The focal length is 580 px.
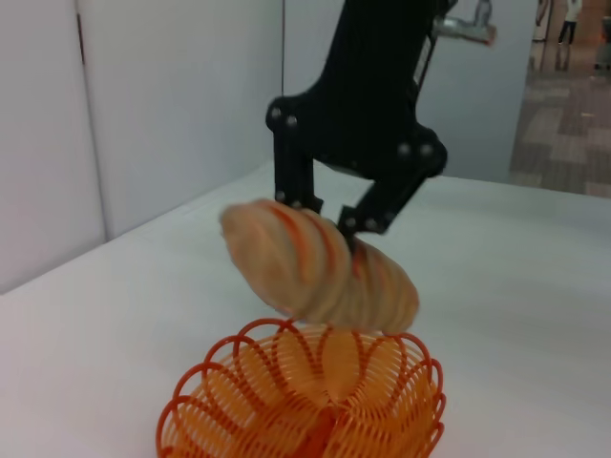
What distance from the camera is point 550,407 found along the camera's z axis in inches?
14.35

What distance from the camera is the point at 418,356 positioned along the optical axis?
15.66 inches

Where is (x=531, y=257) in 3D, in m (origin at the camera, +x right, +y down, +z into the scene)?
(0.228, 0.025, 0.575)

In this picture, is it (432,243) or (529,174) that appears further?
(529,174)

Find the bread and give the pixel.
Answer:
[320, 267]

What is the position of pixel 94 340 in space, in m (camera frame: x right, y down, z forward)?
(-0.150, 0.079, 0.428)

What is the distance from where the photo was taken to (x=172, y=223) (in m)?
0.645

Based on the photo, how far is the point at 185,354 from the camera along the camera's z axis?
41.1 centimetres

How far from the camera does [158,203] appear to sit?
65.8 centimetres

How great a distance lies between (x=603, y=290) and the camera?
20.15 inches

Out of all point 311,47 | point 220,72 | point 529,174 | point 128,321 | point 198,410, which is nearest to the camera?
point 198,410

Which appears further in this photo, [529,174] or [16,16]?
[529,174]

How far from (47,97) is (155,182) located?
16.7 centimetres

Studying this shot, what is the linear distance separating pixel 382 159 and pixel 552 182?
2.727 m

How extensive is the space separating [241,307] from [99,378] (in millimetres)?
126

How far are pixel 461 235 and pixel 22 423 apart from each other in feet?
1.474

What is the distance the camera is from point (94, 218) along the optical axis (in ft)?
1.877

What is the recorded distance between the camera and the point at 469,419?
35.3 centimetres
